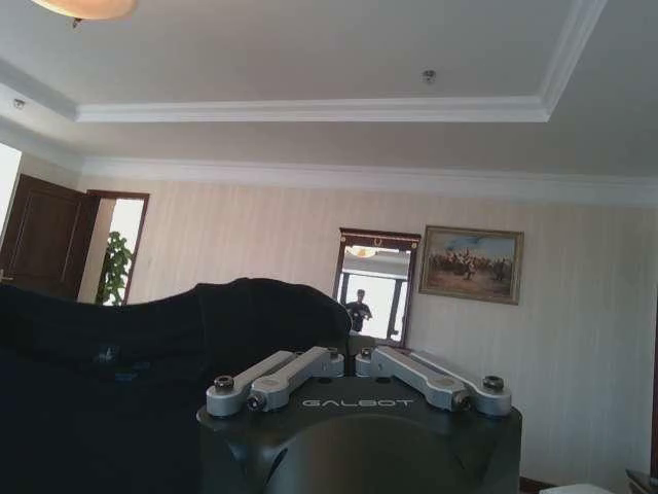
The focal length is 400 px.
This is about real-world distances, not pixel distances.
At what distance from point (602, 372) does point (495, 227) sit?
1.34m

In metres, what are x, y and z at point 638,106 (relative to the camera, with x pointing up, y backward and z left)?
(0.794, -2.211, -1.745)

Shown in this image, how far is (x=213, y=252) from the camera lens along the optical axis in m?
4.18

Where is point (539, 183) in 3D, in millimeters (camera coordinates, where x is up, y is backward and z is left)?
(556, -3359, -1806)

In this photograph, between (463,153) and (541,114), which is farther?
(463,153)

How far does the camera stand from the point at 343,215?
3.83 meters

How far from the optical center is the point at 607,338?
303.2 centimetres

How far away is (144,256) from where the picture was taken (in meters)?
4.44

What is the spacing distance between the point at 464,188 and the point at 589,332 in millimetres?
1502

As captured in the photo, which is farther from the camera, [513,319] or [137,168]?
[137,168]

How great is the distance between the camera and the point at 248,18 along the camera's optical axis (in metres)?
2.14

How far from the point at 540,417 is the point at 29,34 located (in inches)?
176.87

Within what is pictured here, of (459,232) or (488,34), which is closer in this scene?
(488,34)

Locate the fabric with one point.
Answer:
(155,381)

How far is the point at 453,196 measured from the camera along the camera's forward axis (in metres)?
3.55

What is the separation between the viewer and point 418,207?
11.915ft

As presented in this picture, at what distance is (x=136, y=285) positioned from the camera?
440.6cm

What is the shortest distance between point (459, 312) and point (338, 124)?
182.7 cm
